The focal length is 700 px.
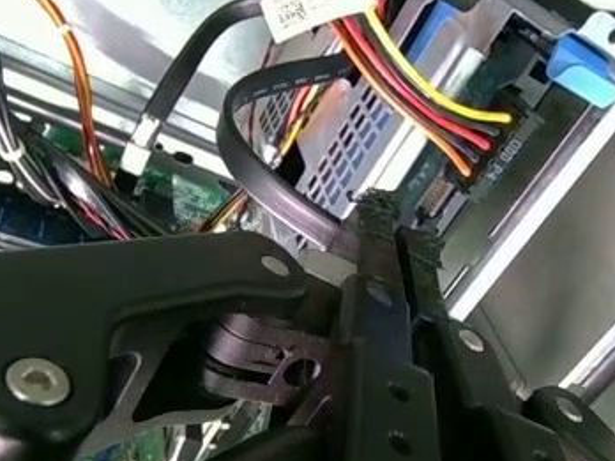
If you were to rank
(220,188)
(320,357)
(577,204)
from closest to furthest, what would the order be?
(320,357), (577,204), (220,188)

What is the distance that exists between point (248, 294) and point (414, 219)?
9.0 cm

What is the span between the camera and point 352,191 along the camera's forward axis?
0.197 meters

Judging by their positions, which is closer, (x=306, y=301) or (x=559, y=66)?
(x=306, y=301)

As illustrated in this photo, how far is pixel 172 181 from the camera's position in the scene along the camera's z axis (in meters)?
0.321

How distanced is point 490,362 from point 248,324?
1.66 inches

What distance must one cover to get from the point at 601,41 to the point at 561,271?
113 mm

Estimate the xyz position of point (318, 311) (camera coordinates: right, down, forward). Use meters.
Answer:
(0.002, 0.013, 0.114)

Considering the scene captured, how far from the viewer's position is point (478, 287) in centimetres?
19.4

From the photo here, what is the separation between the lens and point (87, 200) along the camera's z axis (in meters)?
0.249

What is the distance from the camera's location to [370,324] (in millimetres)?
106

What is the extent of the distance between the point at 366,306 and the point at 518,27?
0.090 meters

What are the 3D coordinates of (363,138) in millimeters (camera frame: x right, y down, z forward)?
(16, -26, 203)

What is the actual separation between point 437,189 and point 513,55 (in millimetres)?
37

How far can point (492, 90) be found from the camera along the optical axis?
0.168 meters

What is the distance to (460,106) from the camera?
0.535 ft

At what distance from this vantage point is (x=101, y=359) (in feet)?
0.253

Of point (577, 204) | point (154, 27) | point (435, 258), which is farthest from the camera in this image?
point (154, 27)

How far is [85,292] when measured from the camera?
0.282 ft

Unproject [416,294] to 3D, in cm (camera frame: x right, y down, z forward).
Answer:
(2.0, 1.2, 12.9)

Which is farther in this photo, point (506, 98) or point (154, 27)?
point (154, 27)
